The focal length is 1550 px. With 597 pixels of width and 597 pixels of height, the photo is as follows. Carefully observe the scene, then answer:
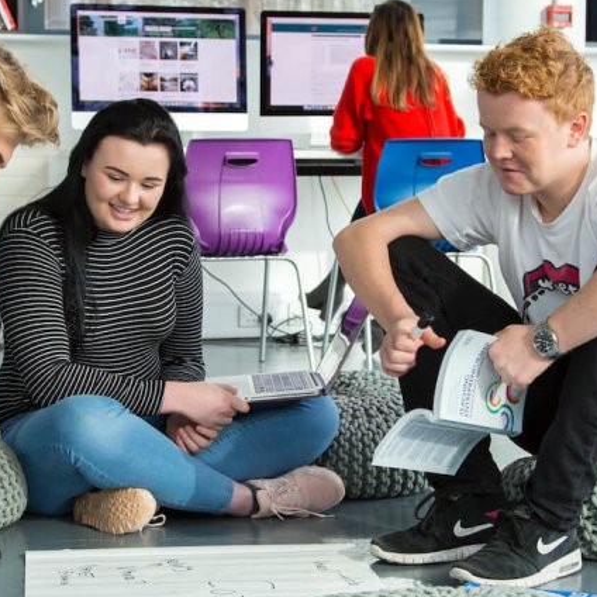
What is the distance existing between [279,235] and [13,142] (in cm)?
290

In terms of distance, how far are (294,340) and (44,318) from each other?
312cm

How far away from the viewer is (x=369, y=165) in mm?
5022

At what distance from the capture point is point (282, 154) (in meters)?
4.79

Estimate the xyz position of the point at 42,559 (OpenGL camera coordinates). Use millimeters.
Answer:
(-404, -413, -2436)

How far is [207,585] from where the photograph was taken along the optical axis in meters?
2.26

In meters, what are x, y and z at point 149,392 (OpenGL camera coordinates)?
(-0.26, -0.16, -2.69)

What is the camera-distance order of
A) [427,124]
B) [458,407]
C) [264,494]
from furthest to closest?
[427,124] → [264,494] → [458,407]

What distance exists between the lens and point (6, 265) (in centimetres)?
262

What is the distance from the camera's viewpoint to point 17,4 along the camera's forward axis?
5.81m

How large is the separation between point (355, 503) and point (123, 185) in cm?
78

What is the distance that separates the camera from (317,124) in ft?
18.9

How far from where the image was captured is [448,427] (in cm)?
244

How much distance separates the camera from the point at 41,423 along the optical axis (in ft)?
8.70

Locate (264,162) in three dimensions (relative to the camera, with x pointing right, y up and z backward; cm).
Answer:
(-11, 42, -477)

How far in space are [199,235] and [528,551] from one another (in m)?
2.53

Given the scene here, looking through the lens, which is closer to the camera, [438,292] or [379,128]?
[438,292]

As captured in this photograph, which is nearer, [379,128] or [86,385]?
[86,385]

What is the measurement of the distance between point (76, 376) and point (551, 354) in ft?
2.76

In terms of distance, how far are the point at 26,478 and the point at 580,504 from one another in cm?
100

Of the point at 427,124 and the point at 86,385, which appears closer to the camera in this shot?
the point at 86,385

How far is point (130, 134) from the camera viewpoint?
259 centimetres

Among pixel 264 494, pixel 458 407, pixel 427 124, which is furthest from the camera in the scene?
pixel 427 124
